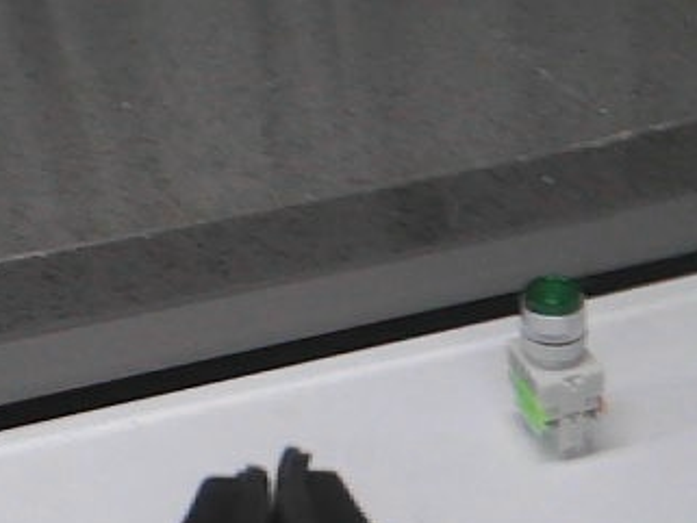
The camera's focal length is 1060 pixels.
what is distance of the spot at pixel (546,157) to the camera
Answer: 530 mm
Depth to the spot at pixel (611,504), please.
Answer: 457 mm
I want to know how far the spot at pixel (682,270) is from the camera.
Answer: 613 mm
I want the one farther from the camera, the spot at pixel (478,79) or the spot at pixel (137,350).
Answer: the spot at pixel (478,79)
Length of the straight line joining the spot at pixel (328,359) and the spot at pixel (137,350)?
Answer: 100 mm
What's the as-the-crow-flies distance from the spot at pixel (611,504) to the spot at pixel (546,157)?
Answer: 170 mm
Need depth of the spot at pixel (328,359) from the camera.
Answer: 558 mm
what depth is the spot at pixel (659,387) at
Answer: 520 mm
